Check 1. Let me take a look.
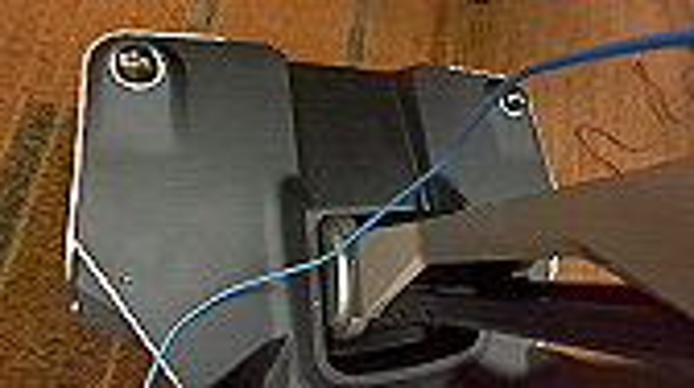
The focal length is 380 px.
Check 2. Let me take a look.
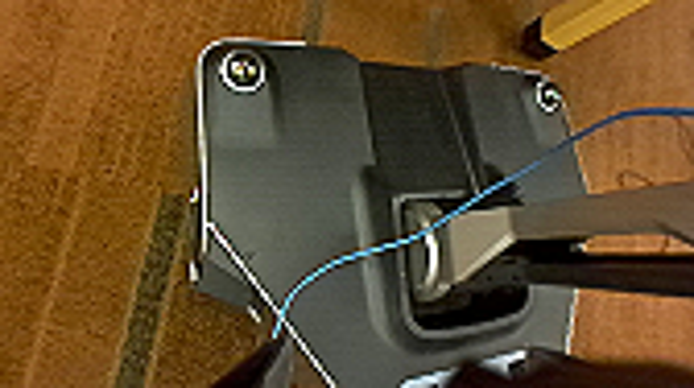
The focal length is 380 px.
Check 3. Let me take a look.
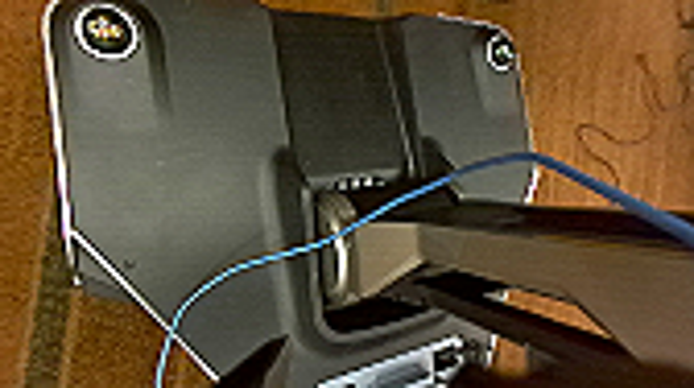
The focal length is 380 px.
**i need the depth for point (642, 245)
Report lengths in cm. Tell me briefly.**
I'd say 16.3cm.

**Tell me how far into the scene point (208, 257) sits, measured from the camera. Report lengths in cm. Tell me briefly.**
It's 38.8cm away.

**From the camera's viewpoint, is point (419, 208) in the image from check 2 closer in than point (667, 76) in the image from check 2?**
yes

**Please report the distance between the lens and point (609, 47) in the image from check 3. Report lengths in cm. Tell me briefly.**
Approximately 114.9cm.

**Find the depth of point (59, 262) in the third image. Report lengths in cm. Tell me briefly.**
Its depth is about 59.5cm.

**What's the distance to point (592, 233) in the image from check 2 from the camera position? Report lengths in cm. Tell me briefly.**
Around 28.3cm.

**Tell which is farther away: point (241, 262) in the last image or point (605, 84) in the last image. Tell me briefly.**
Point (605, 84) in the last image sits farther back.

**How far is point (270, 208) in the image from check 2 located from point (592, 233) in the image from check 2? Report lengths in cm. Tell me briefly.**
Straight line: 32.5cm.

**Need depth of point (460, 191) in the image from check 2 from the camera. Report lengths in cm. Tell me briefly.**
Maybe 58.9cm.

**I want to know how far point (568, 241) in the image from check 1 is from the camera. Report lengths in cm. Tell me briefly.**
Looks like 17.5cm.

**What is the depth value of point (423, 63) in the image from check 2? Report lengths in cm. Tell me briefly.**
It's roughly 93.4cm from the lens.

